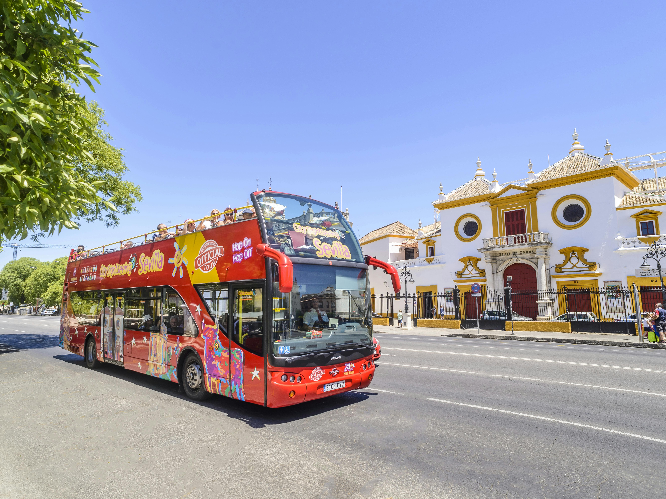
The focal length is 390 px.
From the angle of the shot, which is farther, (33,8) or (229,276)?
(229,276)

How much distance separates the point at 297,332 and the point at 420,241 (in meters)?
36.5

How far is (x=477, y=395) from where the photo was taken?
759cm

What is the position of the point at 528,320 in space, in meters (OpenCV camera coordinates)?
(13.29, 4.83, 26.93)

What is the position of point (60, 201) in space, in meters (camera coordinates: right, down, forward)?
(-3.23, -0.57, 4.59)

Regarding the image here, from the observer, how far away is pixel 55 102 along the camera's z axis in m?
4.77

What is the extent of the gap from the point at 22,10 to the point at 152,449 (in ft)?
18.3

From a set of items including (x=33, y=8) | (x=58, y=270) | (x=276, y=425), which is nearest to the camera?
(x=33, y=8)

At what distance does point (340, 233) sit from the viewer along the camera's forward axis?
7.39 metres

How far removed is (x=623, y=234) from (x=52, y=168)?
114ft

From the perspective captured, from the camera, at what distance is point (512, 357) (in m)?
13.0

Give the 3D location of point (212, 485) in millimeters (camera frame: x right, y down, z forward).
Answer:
(-1269, 2475, 4090)

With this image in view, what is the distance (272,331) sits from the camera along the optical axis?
5948 mm

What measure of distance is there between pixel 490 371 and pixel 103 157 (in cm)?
1752

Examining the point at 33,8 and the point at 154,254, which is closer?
the point at 33,8

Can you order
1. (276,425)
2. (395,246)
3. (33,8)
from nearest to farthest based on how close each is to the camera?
(33,8) < (276,425) < (395,246)

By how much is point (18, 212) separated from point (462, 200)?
3657cm

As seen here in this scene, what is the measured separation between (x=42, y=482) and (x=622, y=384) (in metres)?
10.5

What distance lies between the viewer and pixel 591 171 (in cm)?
3007

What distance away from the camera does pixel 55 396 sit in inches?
319

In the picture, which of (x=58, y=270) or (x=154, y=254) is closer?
(x=154, y=254)

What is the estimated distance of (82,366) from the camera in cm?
1188

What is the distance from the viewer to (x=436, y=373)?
32.5 feet
